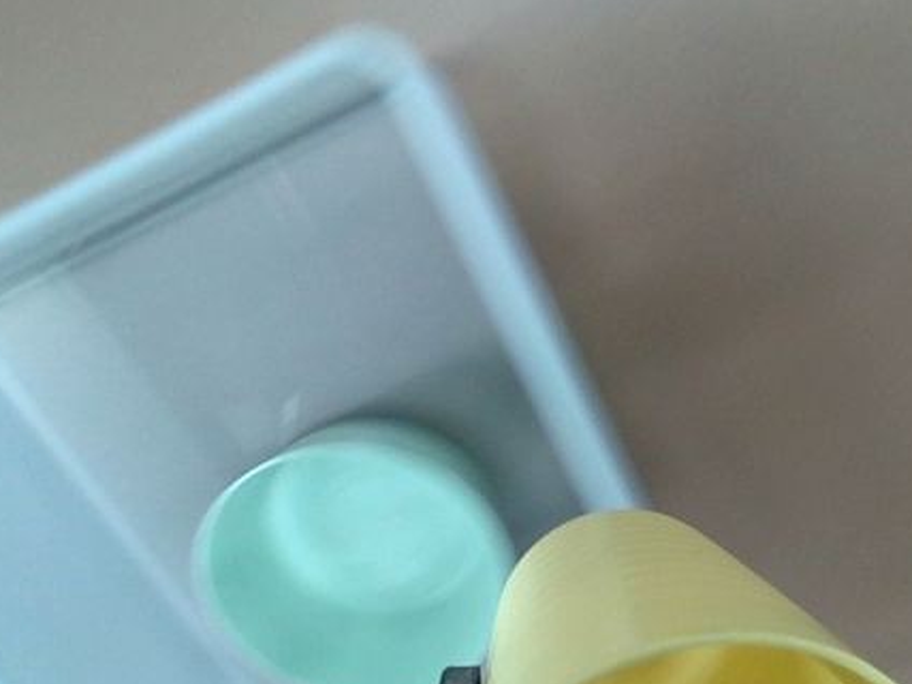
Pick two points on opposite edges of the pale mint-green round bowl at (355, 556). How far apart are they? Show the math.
Real size ≈ 12.4 cm
Opposite edges: (241, 650), (481, 482)
Size in the image = √((481 − 241)² + (650 − 482)²) = 293 px
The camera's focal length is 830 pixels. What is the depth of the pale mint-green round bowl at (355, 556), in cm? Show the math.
Depth = focal length × real size / size in the image = 830 × 12.4 / 293 = 35.1 cm
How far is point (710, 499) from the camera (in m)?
0.35
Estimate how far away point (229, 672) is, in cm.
40.2
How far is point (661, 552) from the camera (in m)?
0.16
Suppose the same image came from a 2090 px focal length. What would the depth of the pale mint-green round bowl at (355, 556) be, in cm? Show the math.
Depth = focal length × real size / size in the image = 2090 × 12.4 / 293 = 88.5 cm
